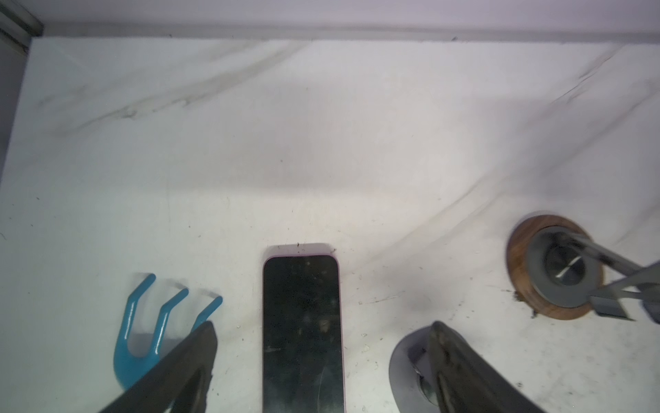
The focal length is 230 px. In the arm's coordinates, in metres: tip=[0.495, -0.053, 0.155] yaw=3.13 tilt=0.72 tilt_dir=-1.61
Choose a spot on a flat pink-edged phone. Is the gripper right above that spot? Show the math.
Flat pink-edged phone: at (302, 342)
Where the gripper would land: (321, 297)
Offset right in the picture ≈ -0.017 m
Offset up in the picture ≈ -0.036 m
Picture right, in the arm's axes = (cos(yaw), sin(yaw)) = (cos(3.13), sin(3.13)) = (-1.000, 0.012)
Picture up, in the arm's axes = (-sin(yaw), cos(yaw)) = (-0.012, -1.000)
Move = offset right × picture right + offset up × picture up = -0.017 × (-1.000, 0.012) + (-0.036) × (-0.012, -1.000) = (0.017, 0.036) m
Target = tip + move = (0.495, -0.053) + (0.017, 0.036) = (0.512, -0.017) m
Distance to move = √(0.017² + 0.036²) = 0.040 m
Lined up (within 0.02 m)? 0.040 ≥ 0.02, so no
